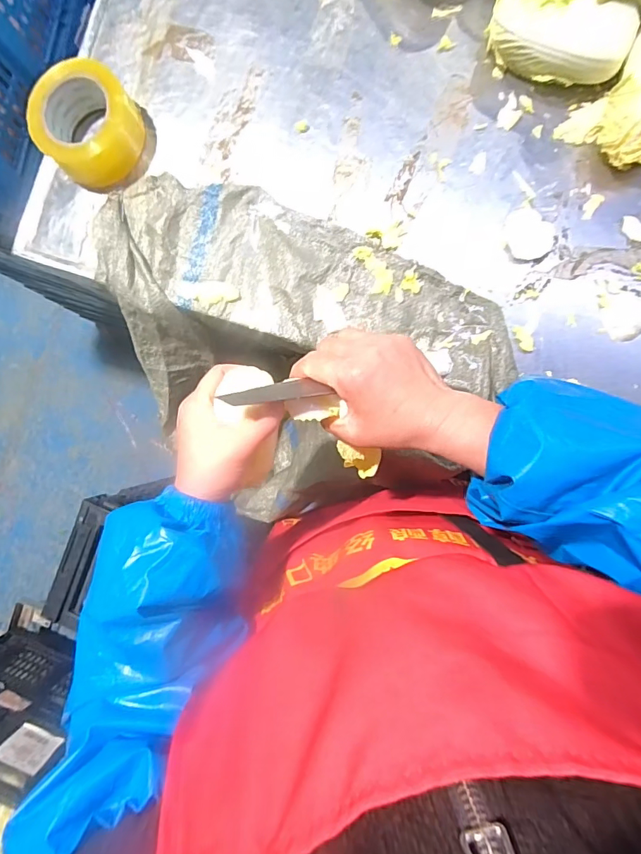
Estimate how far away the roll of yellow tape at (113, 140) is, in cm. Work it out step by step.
Edges: (46, 71), (135, 181)
True size: about 16.7 cm
Size in the image = sqrt((135 - 46)^2 + (181 - 71)^2) = 141 px
Focal length: about 450 px
Depth = focal length * true size / size in the image = 450 * 16.7 / 141 = 53.3 cm
